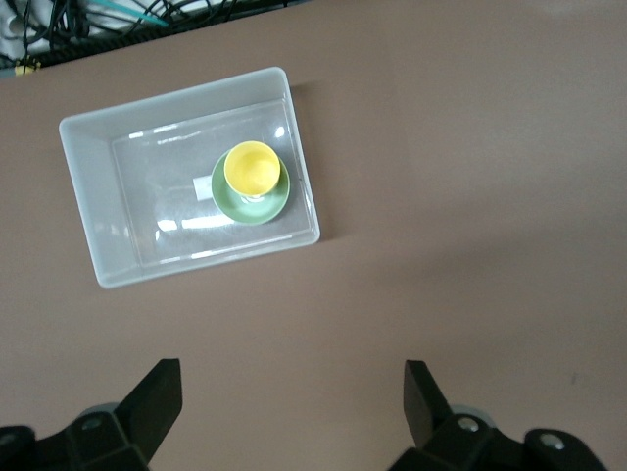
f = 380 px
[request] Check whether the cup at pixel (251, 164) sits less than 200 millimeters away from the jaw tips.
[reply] no
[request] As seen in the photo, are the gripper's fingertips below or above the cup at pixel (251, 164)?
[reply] below
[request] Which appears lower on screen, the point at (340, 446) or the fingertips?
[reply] the point at (340, 446)
